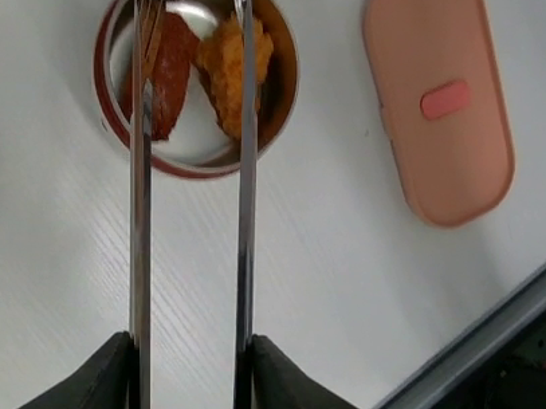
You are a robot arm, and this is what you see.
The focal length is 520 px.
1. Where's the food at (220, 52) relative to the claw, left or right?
right
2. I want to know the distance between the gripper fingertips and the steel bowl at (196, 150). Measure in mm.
207 mm
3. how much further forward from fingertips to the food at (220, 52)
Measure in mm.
203 mm
